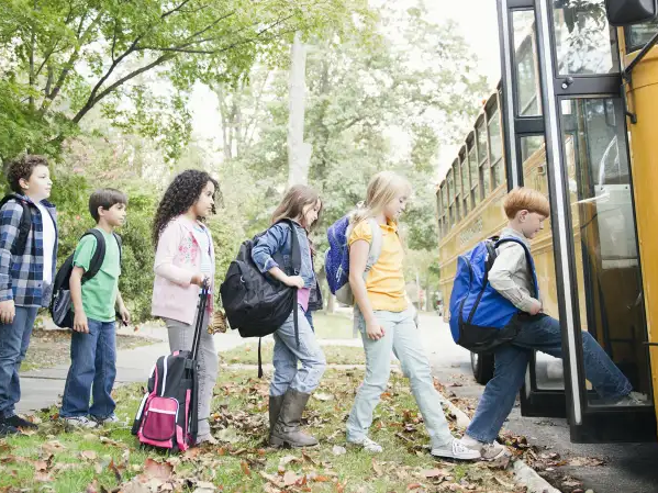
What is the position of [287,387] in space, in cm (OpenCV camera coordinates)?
(-25, 85, 456)

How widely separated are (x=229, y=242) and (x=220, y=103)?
1655 cm

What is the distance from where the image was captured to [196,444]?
170 inches

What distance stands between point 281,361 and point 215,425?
0.89 meters

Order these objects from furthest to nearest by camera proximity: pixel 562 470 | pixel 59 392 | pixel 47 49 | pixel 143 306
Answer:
1. pixel 143 306
2. pixel 47 49
3. pixel 59 392
4. pixel 562 470

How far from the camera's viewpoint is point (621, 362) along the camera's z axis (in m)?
3.61

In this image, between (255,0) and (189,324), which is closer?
(189,324)

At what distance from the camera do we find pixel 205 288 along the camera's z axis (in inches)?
175

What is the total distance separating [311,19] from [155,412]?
8.85 meters

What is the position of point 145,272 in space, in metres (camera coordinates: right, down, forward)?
(-3.65, 0.52, 15.00)

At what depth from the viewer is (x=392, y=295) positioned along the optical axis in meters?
4.43

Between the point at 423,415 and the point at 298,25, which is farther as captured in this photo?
the point at 298,25

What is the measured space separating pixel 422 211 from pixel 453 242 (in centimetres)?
1894

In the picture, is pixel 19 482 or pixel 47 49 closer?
pixel 19 482

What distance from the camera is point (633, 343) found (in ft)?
11.7

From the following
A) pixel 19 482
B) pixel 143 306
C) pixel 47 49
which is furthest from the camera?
pixel 143 306

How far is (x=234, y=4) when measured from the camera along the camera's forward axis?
36.1ft

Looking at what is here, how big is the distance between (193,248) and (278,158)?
26.1 m

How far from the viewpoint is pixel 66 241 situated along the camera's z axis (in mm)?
13764

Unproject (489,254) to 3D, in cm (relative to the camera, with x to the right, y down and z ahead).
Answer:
(87, 4, 416)

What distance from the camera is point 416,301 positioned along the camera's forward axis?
78.9 m

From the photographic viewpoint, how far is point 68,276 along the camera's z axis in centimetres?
490

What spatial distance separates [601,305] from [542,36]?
130 centimetres
